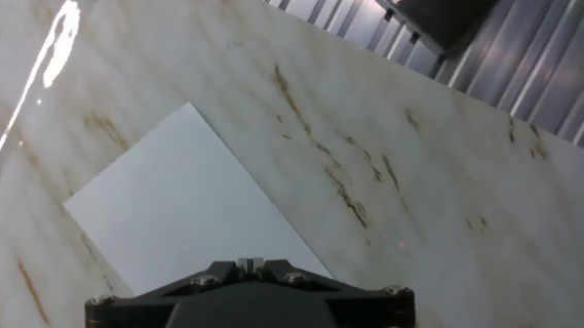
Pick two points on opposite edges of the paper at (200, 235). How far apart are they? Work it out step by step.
Real size ≈ 20.6 cm
Edges: (133, 290), (259, 188)
Size in pixels = √((259 − 133)² + (290 − 188)²) = 162 px
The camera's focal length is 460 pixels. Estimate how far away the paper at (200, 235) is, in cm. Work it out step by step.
Distance = focal length × real size / size in pixels = 460 × 20.6 / 162 = 58.5 cm
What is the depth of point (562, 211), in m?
0.545
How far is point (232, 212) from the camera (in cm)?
57.6
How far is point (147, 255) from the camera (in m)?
0.586
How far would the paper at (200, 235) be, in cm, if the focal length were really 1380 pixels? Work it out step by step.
Distance = focal length × real size / size in pixels = 1380 × 20.6 / 162 = 175.5 cm
